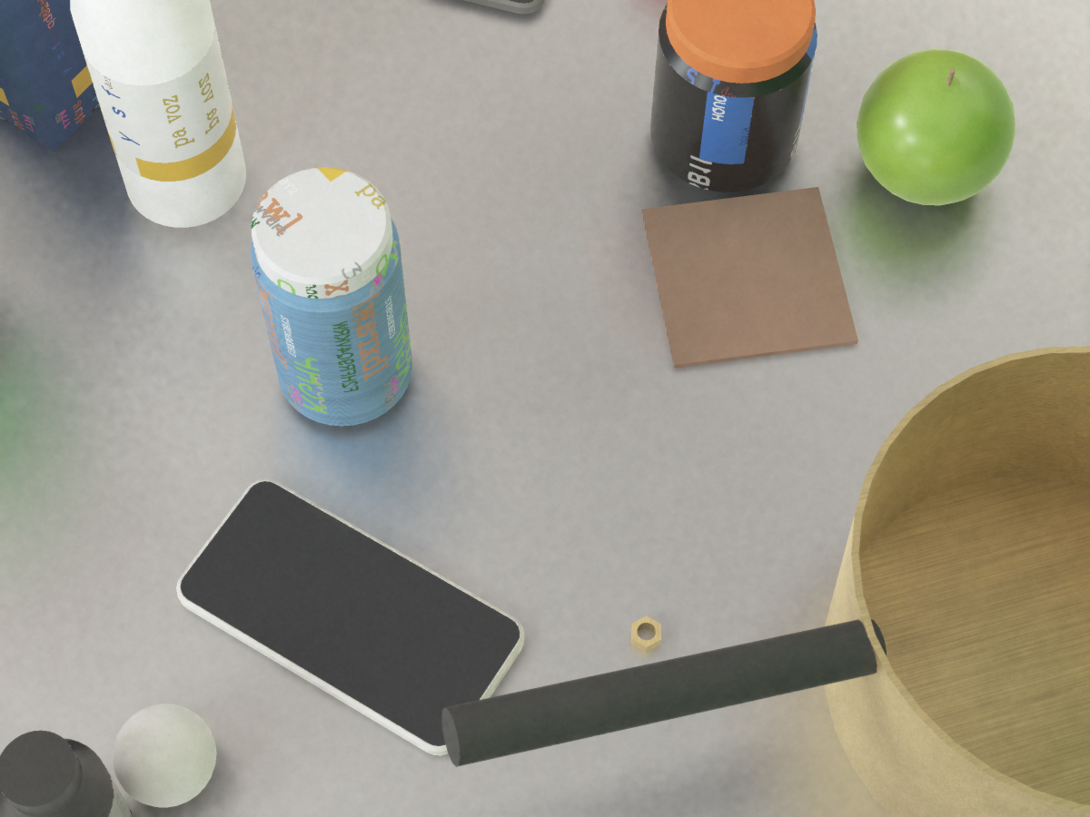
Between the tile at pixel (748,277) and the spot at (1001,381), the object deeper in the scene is the tile at pixel (748,277).
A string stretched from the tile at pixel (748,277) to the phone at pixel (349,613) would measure 26 centimetres.
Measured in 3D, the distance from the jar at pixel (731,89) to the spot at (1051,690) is 31 centimetres.
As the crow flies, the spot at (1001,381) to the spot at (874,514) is 8 centimetres.
